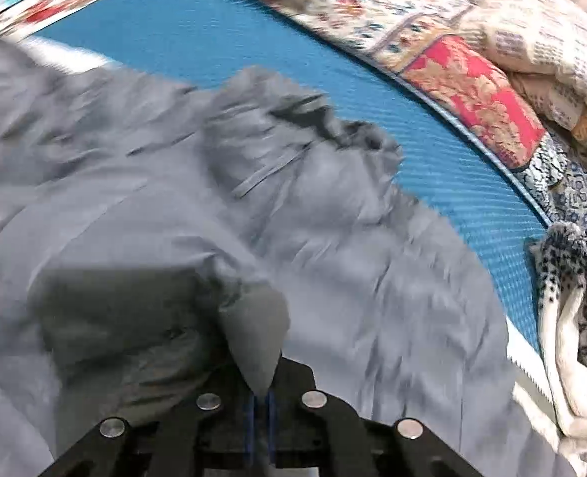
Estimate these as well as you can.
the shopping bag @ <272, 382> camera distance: can't see any shopping bag
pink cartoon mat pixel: pink cartoon mat not found
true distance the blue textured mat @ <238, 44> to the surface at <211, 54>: 5 centimeters
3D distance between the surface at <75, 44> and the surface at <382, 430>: 51 centimeters
